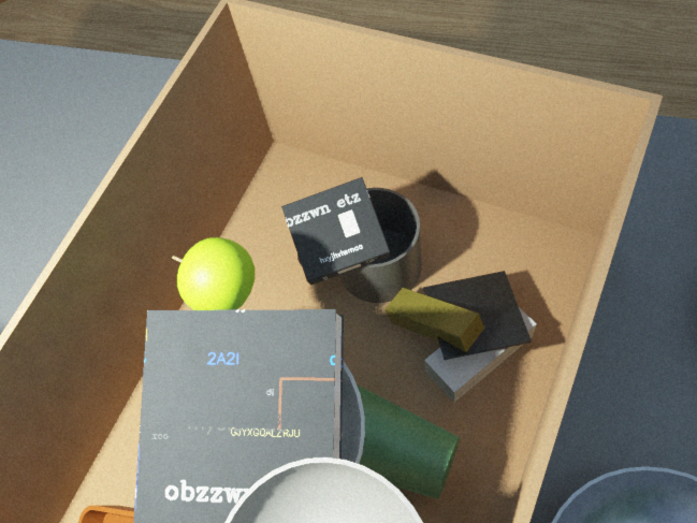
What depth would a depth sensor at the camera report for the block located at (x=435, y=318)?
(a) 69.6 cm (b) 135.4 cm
a
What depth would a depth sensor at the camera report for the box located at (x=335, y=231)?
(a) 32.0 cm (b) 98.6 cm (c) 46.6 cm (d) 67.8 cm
d
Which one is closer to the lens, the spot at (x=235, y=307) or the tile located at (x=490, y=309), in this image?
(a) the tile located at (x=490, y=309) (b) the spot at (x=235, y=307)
b
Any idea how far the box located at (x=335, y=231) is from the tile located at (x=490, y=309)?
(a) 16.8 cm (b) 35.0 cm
a
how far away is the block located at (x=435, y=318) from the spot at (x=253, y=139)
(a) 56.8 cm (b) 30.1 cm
b
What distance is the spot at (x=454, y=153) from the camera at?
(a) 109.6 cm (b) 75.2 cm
b
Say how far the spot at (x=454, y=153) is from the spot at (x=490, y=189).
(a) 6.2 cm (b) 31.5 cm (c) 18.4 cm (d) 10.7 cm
a
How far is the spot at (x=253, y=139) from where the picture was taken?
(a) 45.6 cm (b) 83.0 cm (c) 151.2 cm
b
